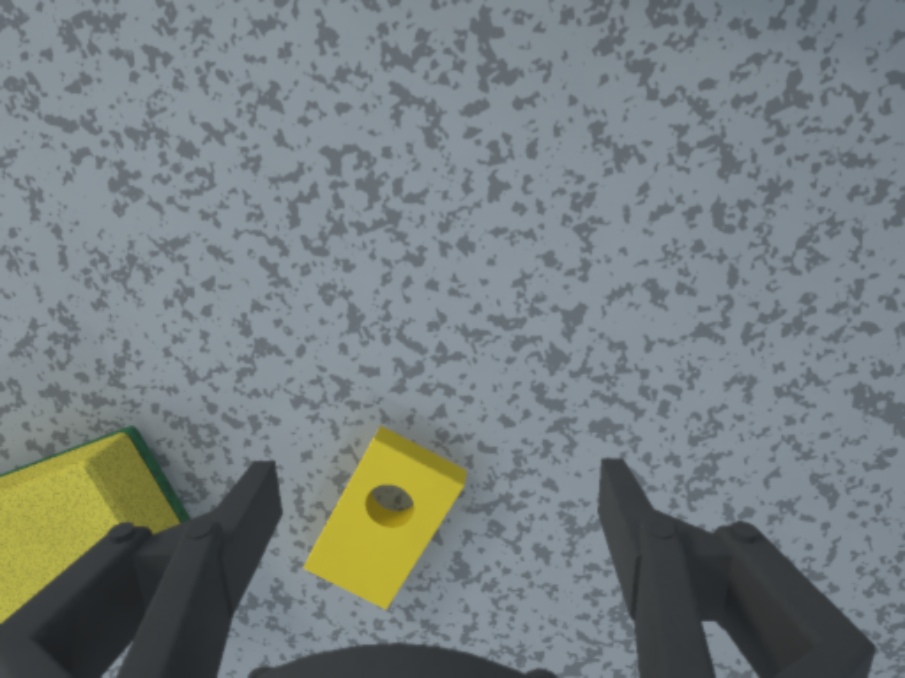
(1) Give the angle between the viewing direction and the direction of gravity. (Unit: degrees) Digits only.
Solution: 19
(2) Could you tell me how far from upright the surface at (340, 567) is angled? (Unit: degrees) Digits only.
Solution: 90
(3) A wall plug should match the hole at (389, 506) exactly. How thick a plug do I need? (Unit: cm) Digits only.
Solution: 2.1
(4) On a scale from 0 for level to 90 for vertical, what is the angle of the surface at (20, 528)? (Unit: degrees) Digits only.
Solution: 0
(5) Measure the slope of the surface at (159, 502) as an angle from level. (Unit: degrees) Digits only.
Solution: 87
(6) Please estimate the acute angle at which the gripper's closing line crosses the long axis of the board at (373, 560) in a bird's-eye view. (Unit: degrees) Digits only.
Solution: 61
